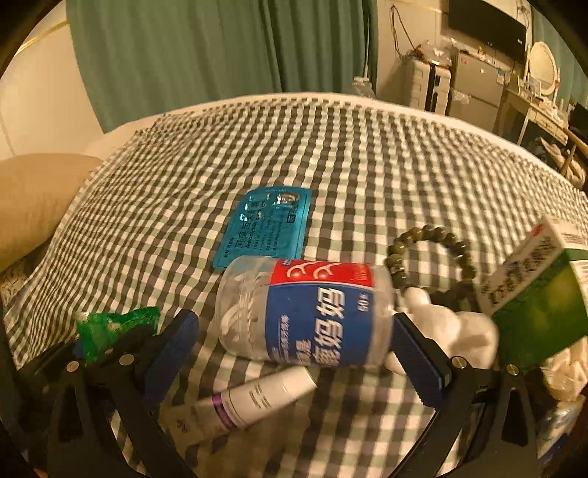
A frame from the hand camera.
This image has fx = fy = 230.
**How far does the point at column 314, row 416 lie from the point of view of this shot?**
Approx. 11.0 cm.

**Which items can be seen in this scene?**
In view are a clear container with a blue and red label, a white tube, a teal packet, a green wrapper, a beaded bracelet, a green and white box, and black gripper fingers on a checkered cloth, with a curtain and furniture behind.

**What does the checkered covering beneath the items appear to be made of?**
Woven fabric

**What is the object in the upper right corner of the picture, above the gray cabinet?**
A dark flat screen

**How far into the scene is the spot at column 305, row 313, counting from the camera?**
Approx. 9.8 cm.

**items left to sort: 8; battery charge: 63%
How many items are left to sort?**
There are 8 items left to sort.

